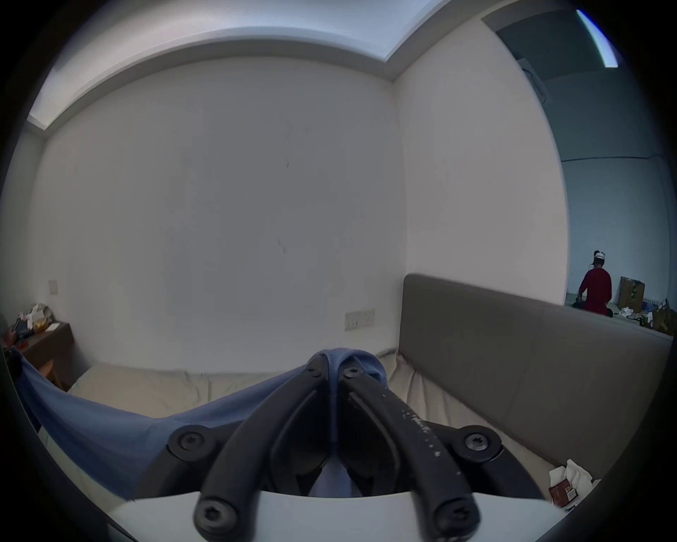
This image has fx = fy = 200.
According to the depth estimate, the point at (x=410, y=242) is 107 centimetres from the camera.
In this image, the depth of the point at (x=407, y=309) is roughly 103 centimetres.
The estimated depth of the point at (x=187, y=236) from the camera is 73 centimetres.
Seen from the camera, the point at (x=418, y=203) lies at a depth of 98 centimetres.
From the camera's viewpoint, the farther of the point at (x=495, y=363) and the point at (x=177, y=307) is the point at (x=177, y=307).
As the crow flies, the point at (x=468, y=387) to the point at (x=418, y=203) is 91 centimetres.
